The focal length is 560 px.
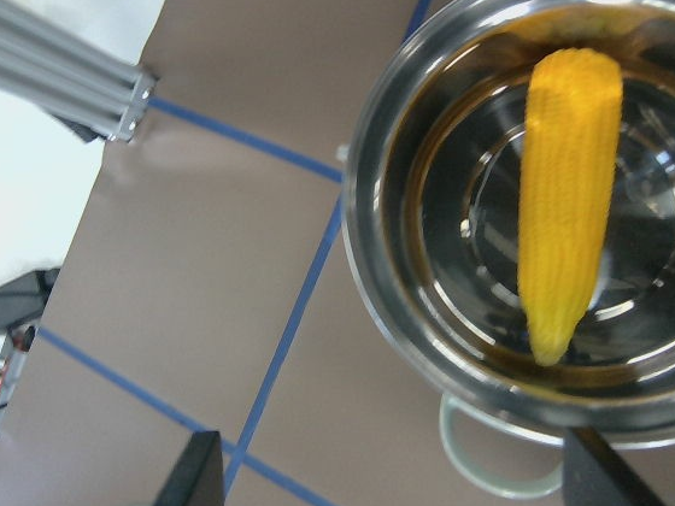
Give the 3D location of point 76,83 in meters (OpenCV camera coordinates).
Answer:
(-0.210, -0.136, 0.448)

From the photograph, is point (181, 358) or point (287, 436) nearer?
point (287, 436)

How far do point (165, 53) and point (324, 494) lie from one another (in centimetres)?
39.3

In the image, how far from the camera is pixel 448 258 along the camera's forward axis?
1.200 ft

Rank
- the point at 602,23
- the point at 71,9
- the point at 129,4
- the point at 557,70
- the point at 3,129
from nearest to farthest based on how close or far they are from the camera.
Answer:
the point at 602,23, the point at 557,70, the point at 129,4, the point at 71,9, the point at 3,129

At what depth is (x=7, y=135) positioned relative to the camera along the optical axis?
65.3 cm

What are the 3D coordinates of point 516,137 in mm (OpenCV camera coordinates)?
(116, -74, 357)

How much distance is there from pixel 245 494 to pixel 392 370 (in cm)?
15.7

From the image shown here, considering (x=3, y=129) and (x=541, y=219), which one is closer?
(x=541, y=219)

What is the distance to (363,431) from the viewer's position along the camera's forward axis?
0.417 m

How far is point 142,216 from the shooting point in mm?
492

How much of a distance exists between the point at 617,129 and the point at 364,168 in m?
0.137

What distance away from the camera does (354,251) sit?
0.312 metres

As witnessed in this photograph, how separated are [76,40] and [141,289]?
8.18 inches

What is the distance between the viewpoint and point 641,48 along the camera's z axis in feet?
0.952

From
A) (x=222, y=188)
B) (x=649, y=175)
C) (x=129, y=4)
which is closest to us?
(x=649, y=175)

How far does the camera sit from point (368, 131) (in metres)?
0.305

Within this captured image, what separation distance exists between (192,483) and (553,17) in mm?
270

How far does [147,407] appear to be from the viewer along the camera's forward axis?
18.86 inches

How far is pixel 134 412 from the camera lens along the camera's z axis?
483mm

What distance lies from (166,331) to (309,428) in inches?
5.81

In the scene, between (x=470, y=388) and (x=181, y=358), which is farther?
(x=181, y=358)

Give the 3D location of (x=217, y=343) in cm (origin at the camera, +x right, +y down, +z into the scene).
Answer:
(-9.8, 7.4, 46.0)
